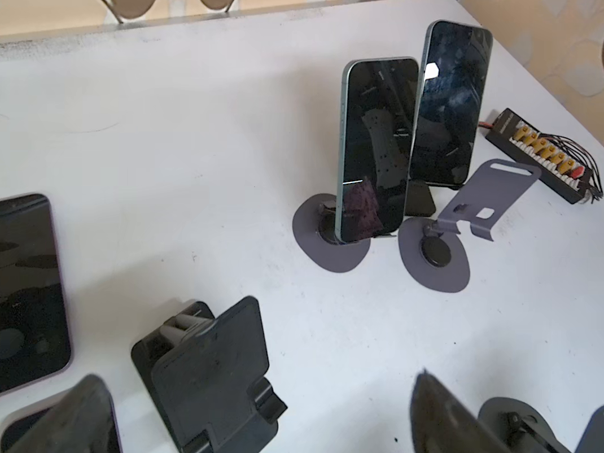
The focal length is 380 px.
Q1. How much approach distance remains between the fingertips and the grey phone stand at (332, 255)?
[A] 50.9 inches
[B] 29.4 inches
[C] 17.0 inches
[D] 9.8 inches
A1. D

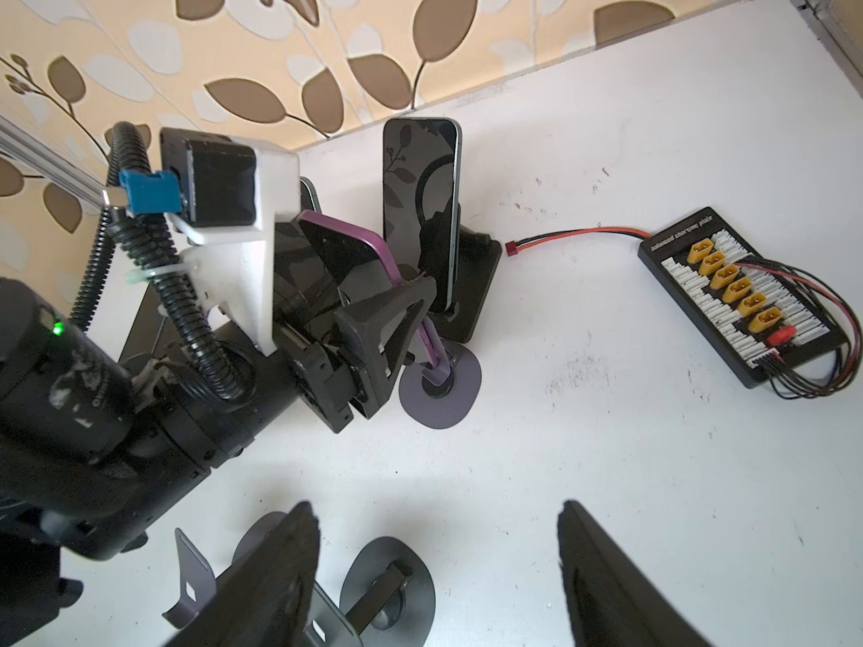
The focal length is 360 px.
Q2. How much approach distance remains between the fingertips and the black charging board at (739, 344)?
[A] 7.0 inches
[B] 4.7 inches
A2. A

